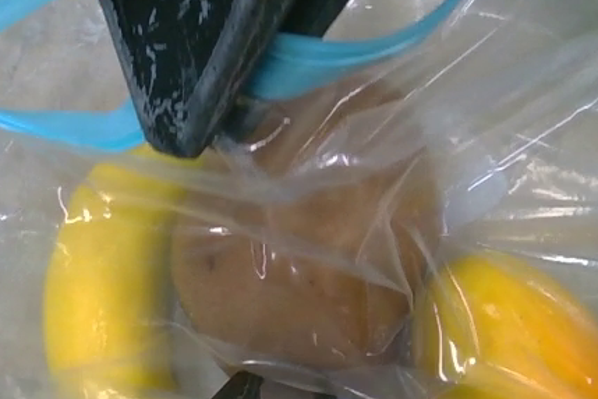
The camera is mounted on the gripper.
From the wrist camera's view, which side of the yellow banana at x=106, y=290 faces away from the gripper: right or left?

Left.

If this photo is mirrored horizontally, which side of the brown kiwi at x=279, y=290 will the yellow banana at x=106, y=290 be on, right or left?

Right.

